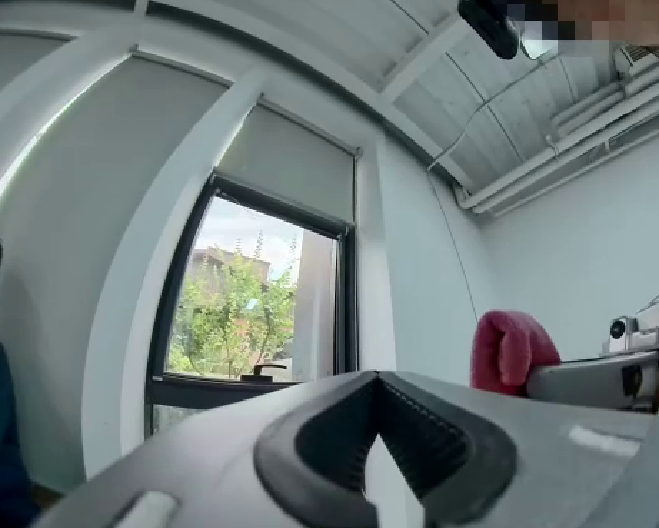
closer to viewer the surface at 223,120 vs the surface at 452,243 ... the surface at 223,120
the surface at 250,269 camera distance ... 93.9 centimetres
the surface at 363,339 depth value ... 89.3 centimetres
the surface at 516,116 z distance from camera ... 116.6 centimetres
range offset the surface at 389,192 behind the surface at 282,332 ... 20.2 centimetres
